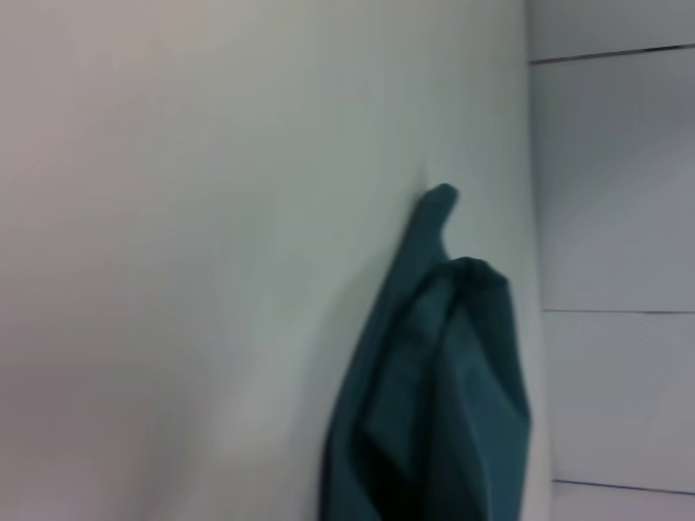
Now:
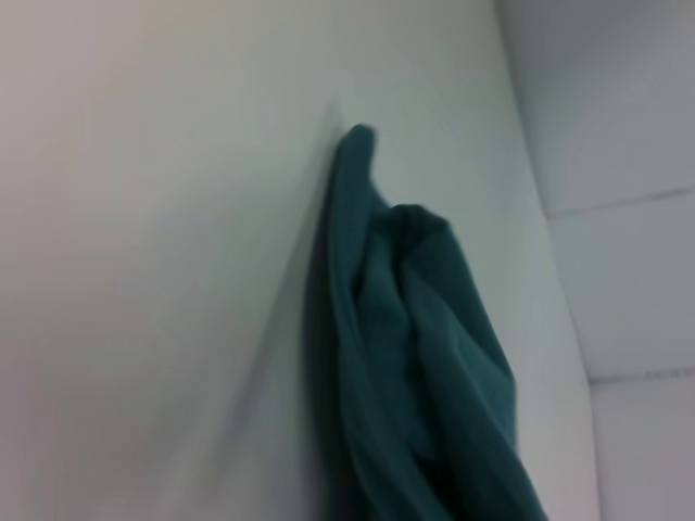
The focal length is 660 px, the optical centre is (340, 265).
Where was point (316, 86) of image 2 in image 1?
[416, 145]
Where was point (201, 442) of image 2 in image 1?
[313, 410]
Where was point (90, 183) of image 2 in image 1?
[290, 181]
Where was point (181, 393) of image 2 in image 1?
[309, 365]
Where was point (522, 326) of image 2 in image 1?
hidden
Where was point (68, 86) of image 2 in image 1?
[292, 104]
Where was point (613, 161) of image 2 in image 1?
[613, 272]
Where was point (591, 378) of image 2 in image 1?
[554, 476]
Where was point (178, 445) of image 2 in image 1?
[302, 407]
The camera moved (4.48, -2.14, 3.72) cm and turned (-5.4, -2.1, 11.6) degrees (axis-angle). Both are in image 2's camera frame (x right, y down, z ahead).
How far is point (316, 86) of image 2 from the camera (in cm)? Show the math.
Match in image 1: (416, 145)
Lens distortion: small
Without the rotation = (416, 145) rotated by (5.4, 2.1, -11.6) degrees = (410, 63)
Shift in x = 410 - 316 = 94 px
Pixels from centre = 410 - 340 = 70 px
Depth = (focal length × move right - pixels from centre × move ahead) / shift = (660 × 4.48 - 70 × 3.72) / 94 = (2956.8 - 260.4) / 94 = 2696.4 / 94 = 28.7 cm
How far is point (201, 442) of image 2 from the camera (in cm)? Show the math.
Match in image 1: (313, 410)
Lens distortion: small
Without the rotation = (313, 410) rotated by (5.4, 2.1, -11.6) degrees = (360, 346)
Shift in x = 360 - 201 = 159 px
Pixels from centre = 360 - 340 = 20 px
Depth = (focal length × move right - pixels from centre × move ahead) / shift = (660 × 4.48 - 20 × 3.72) / 159 = (2956.8 - 74.4) / 159 = 2882.4 / 159 = 18.1 cm
